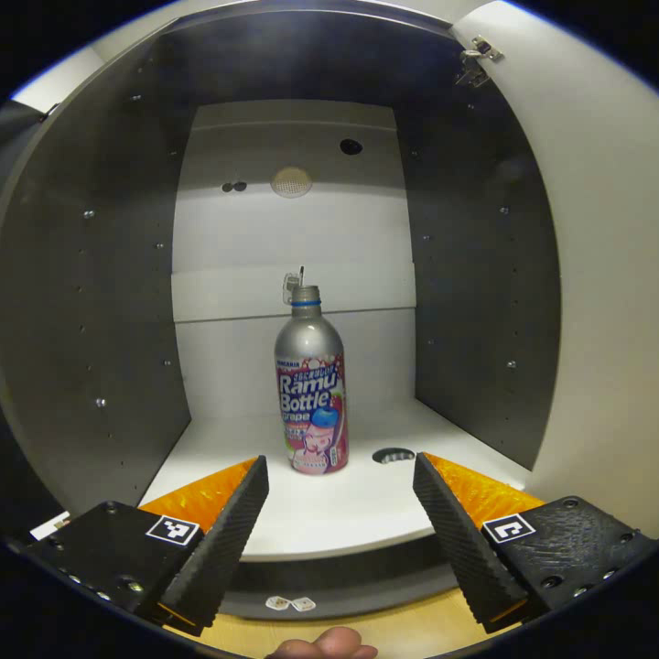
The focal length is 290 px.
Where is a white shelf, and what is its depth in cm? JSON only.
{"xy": [331, 517], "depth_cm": 17.6}
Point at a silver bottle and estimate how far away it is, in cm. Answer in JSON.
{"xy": [311, 394], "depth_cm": 22.6}
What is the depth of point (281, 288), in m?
0.36
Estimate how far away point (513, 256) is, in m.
0.21
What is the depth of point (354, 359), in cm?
39.4
